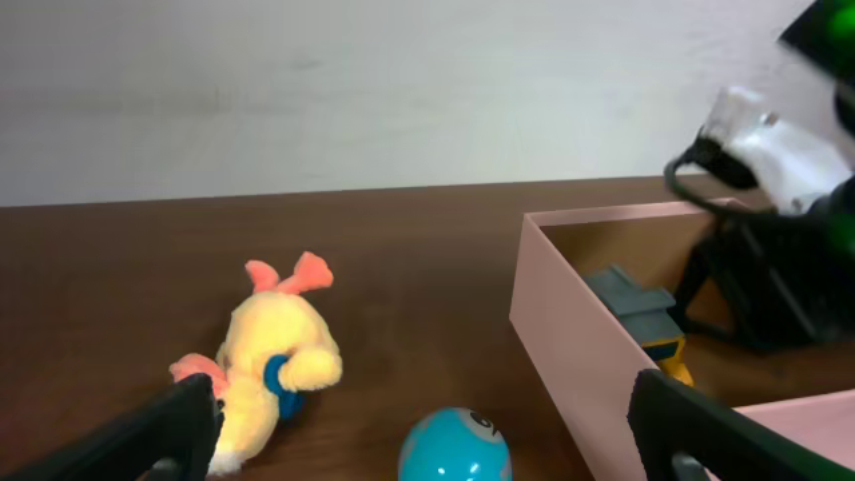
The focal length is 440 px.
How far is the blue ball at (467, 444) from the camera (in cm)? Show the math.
Physical size ~ 5.1 cm
Opposite edges: (404, 444), (505, 444)
Size in pixels = 505 - 404 = 101 px
Distance = focal length * physical size / size in pixels = 440 * 5.1 / 101 = 22.2 cm
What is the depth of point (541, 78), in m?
0.595
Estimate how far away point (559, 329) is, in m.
0.290
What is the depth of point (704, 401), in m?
0.075
